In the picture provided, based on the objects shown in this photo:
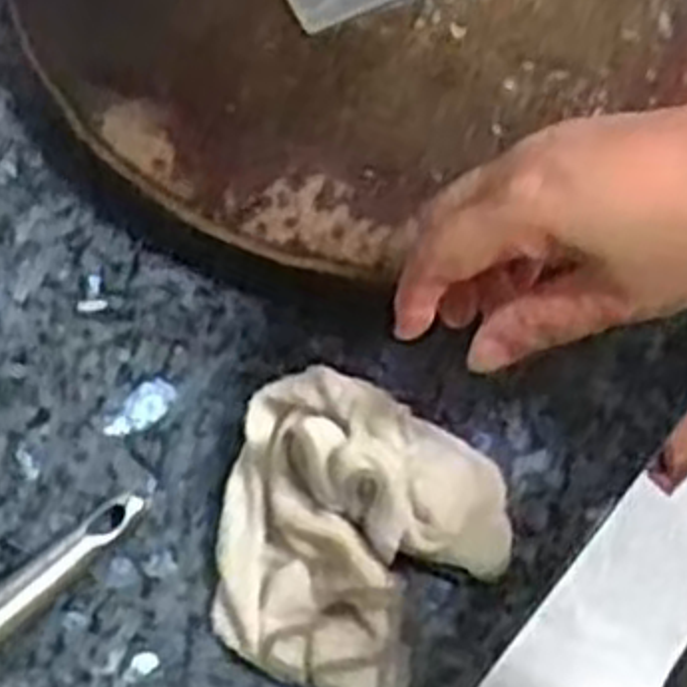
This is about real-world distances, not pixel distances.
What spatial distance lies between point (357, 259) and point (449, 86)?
88mm

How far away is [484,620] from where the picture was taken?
1.807 feet

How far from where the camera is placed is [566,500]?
1.844ft

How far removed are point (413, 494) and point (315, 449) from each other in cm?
4.2

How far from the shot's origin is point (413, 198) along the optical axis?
0.566 metres

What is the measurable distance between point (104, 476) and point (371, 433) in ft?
0.410

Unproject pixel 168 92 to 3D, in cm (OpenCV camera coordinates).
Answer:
(-7.7, -11.1, 58.8)

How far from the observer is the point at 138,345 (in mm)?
593

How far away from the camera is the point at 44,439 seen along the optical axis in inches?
22.68

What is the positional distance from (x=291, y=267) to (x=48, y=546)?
15.5cm

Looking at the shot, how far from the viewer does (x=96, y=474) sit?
1.872 feet

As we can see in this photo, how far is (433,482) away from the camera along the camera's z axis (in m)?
0.532

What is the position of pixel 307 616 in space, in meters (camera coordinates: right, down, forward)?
(-0.015, 0.108, 0.536)

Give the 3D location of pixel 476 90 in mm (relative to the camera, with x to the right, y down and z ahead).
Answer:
(59, -112, 597)

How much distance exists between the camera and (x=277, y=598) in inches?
21.16

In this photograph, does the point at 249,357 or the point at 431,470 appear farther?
the point at 249,357

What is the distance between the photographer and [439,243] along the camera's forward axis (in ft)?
1.482

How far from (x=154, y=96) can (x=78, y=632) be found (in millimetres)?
233

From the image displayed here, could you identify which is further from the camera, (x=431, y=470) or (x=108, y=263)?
(x=108, y=263)
